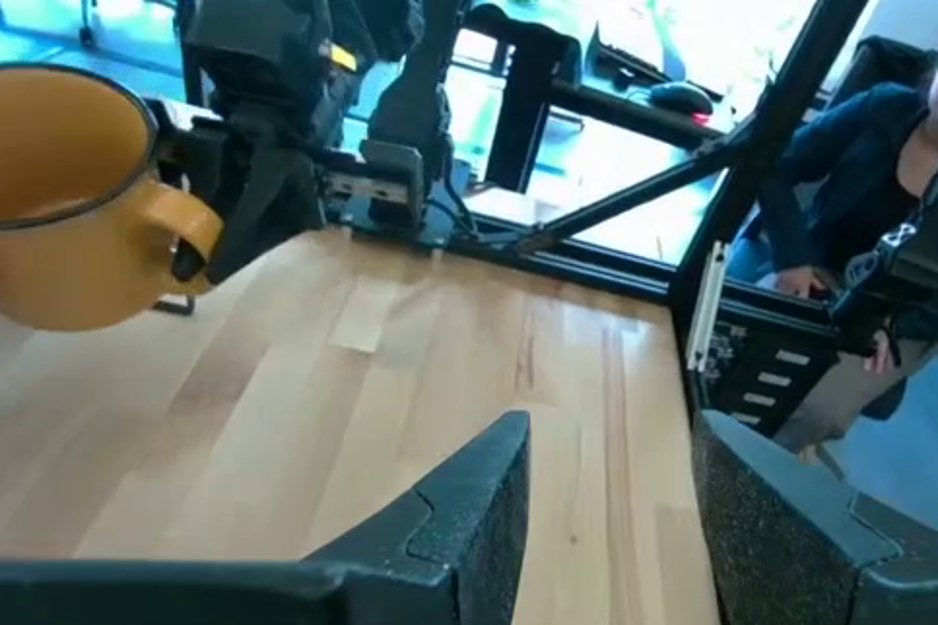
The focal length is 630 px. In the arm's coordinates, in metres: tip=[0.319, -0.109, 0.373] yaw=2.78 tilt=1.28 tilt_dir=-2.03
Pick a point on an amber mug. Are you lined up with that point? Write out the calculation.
Amber mug: pixel (61, 224)
Going straight down, the gripper lands: below the image
Offset right in the image: about -0.201 m
Offset up in the image: about 0.168 m
Image right, in the arm's axes = (cos(yaw), sin(yaw)) = (cos(2.78), sin(2.78)) = (-0.935, 0.354)
Image up, in the arm's axes = (-sin(yaw), cos(yaw)) = (-0.354, -0.935)
Move = offset right * image right + offset up * image up = -0.201 * (-0.935, 0.354) + 0.168 * (-0.354, -0.935) = (0.128, -0.228) m
Target = tip + move = (0.319, -0.109) + (0.128, -0.228) = (0.447, -0.337) m
Length of the move = sqrt(0.128^2 + (-0.228)^2) = 0.261 m
Lined up (within 0.02 m)? 0.261 >= 0.02, so no
